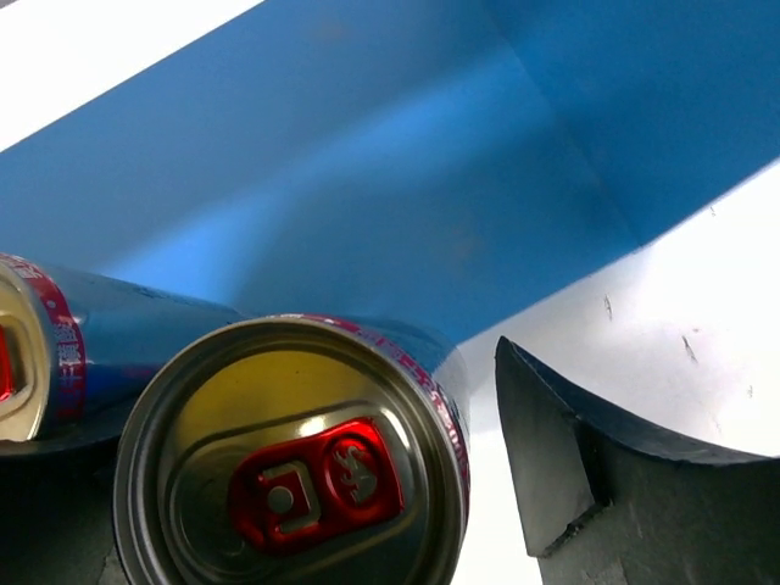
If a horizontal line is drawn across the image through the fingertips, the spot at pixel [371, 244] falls above it.
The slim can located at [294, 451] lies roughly 3.2 in from the fingertips.
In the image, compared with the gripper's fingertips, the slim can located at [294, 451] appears lower.
